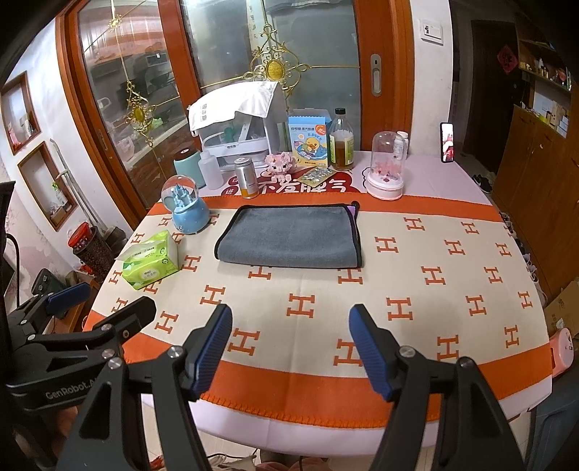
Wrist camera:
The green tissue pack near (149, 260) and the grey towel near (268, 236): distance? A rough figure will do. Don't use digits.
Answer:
twenty-seven centimetres
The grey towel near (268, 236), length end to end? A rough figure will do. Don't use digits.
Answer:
thirty centimetres
